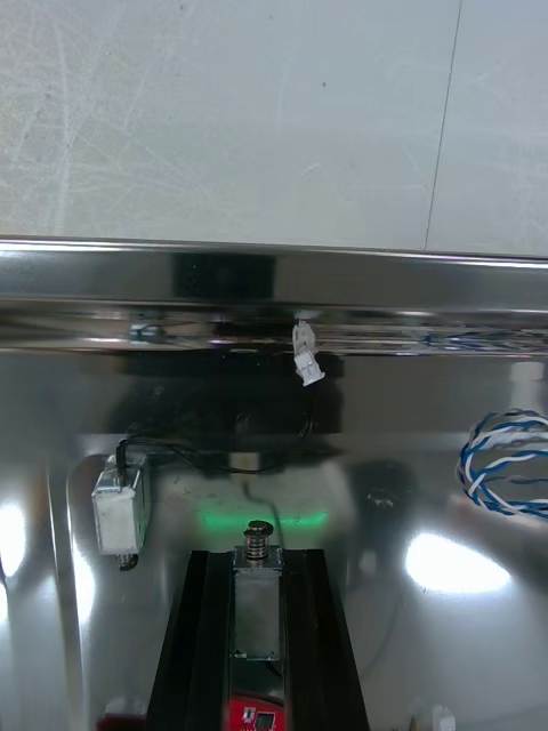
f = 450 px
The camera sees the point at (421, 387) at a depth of 0.128 m.
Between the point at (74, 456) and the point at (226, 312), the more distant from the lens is the point at (74, 456).
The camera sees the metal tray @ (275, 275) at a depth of 0.087 m.
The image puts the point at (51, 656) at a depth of 0.140 m.
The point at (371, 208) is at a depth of 0.116 m.
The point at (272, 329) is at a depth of 0.118 m.
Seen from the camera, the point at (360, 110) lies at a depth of 0.110 m.
